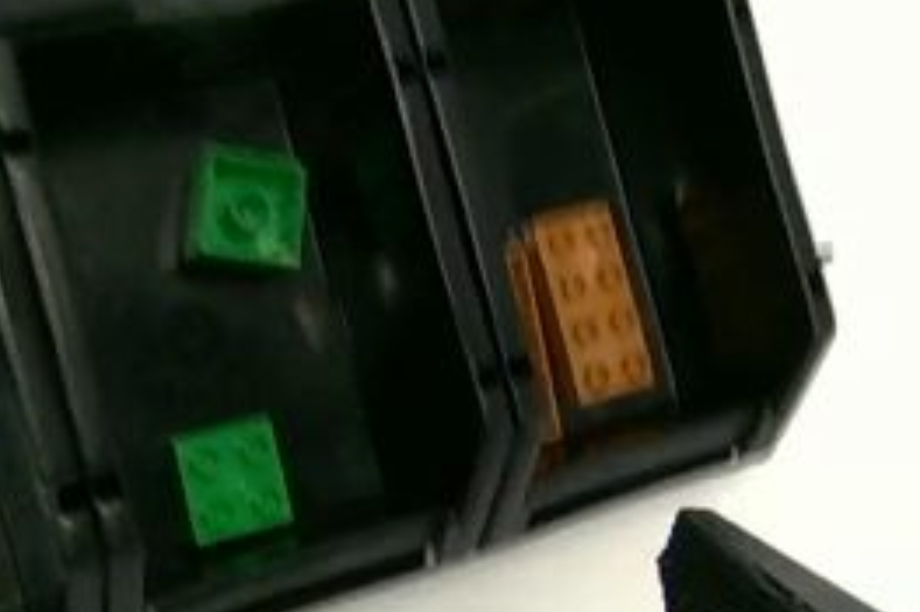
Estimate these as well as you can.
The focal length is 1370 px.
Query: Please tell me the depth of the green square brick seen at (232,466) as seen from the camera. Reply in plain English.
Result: It's about 16.2 inches away.
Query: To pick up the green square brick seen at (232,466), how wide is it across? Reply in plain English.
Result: Probably around 1.2 inches.
